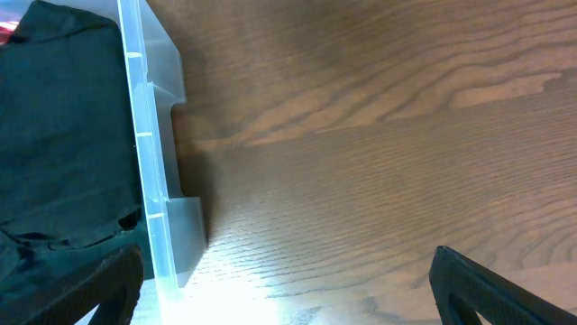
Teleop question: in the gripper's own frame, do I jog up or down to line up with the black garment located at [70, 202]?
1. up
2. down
2
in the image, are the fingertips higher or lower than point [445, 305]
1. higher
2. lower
1
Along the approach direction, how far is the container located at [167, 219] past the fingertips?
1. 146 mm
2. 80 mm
2
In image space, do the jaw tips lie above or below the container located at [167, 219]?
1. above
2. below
2
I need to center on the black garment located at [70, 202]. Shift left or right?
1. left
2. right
1
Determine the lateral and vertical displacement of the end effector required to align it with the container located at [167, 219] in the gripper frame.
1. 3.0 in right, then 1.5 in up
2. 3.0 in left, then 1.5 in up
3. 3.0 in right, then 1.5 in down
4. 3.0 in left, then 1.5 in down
4
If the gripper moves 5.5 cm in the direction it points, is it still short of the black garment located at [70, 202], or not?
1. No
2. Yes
2
